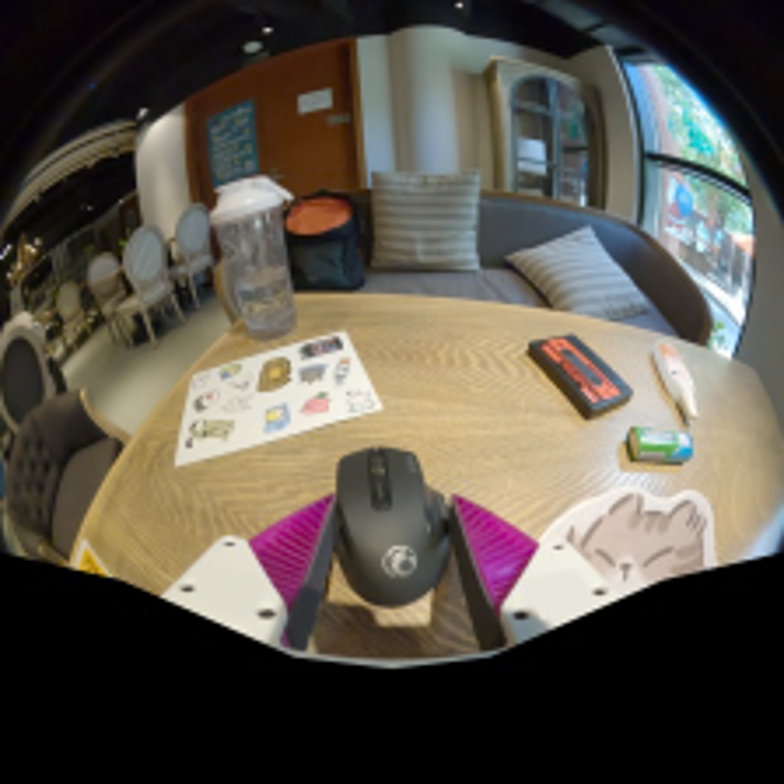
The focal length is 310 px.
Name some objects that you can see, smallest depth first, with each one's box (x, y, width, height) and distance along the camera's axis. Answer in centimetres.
1. black red cassette tape: [528, 336, 106, 84]; 27.3 cm
2. clear plastic shaker bottle: [210, 175, 88, 165]; 27.9 cm
3. white sticker sheet: [175, 332, 207, 134]; 32.2 cm
4. striped pillow: [508, 228, 140, 94]; 90.0 cm
5. black bag: [284, 189, 80, 101]; 100.1 cm
6. striped pillow: [371, 172, 109, 98]; 105.5 cm
7. white chair: [172, 203, 42, 105]; 220.3 cm

